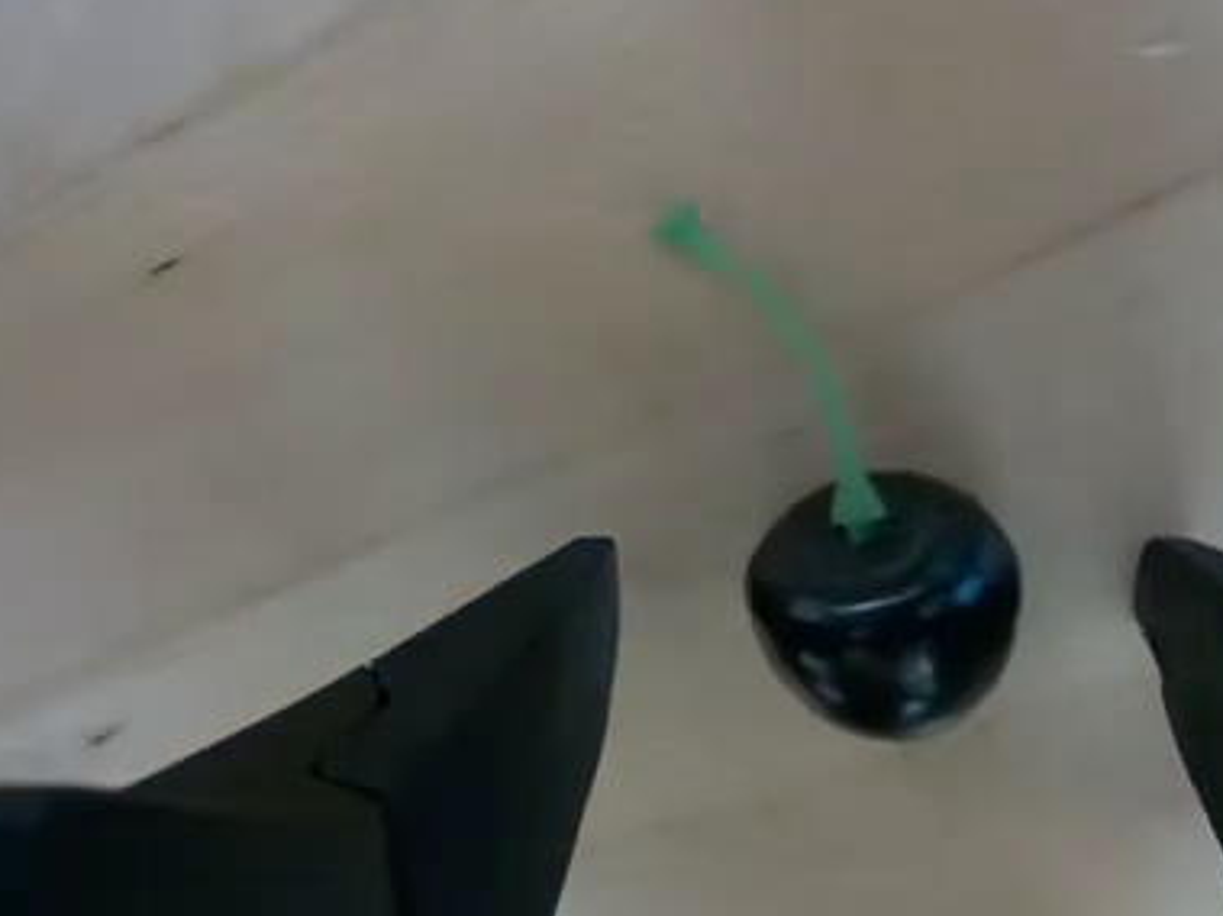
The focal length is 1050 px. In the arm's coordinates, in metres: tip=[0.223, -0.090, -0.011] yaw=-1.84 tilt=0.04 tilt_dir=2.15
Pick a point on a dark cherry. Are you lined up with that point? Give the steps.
Dark cherry: at (885, 601)
Spot straight below the gripper: (857, 579)
Offset right in the picture ≈ 0.003 m
Offset up in the picture ≈ 0.002 m
Picture right, in the arm's axes = (cos(yaw), sin(yaw)) = (cos(-1.84), sin(-1.84)) = (-0.266, -0.964)
Picture up, in the arm's axes = (-sin(yaw), cos(yaw)) = (0.964, -0.266)
Move = offset right · picture right + offset up · picture up = 0.003 · (-0.266, -0.964) + 0.002 · (0.964, -0.266) = (0.001, -0.003) m
Target = tip + move = (0.223, -0.090) + (0.001, -0.003) = (0.224, -0.093) m
Distance to move = √(0.001² + (-0.003)²) = 0.003 m
Lined up (within 0.02 m)? 0.003 < 0.02, so yes
